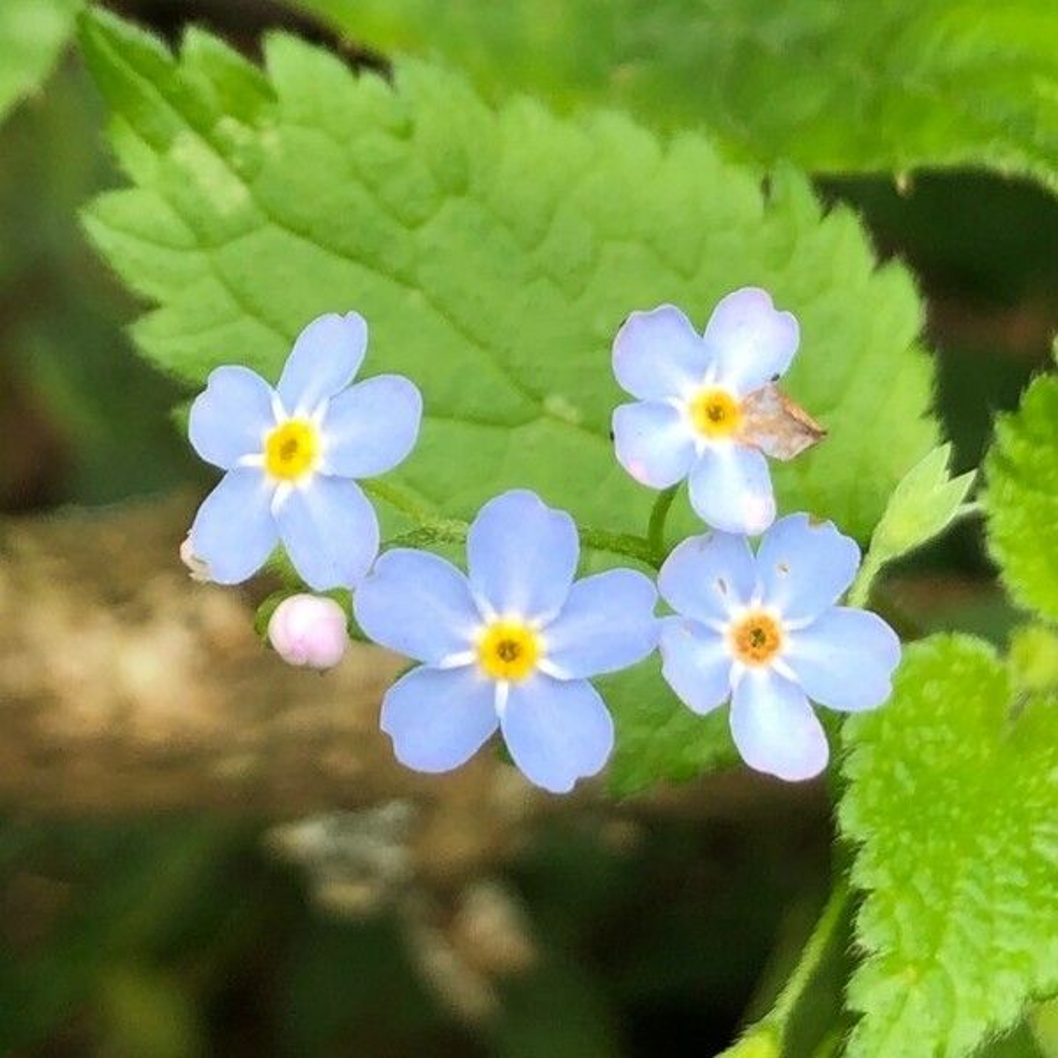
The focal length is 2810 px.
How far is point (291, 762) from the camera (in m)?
0.115
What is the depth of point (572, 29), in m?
0.107
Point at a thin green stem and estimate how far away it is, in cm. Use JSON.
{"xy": [459, 529], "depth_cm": 7.7}
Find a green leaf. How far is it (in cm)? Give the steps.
Position in the image: (492, 274)
Endpoints: (119, 154), (930, 422)
Apparent size = sqrt((930 - 119)**2 + (422 - 154)**2) = 854 px
Physical size ~ 2.8 cm
Distance = focal length * physical size / apparent size = 2810 * 2.8 / 854 = 9.2 cm
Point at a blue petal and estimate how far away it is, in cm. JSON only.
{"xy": [522, 556], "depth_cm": 7.3}
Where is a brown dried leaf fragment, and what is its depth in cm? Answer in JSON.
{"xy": [778, 424], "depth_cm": 7.6}
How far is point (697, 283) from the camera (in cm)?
9.2
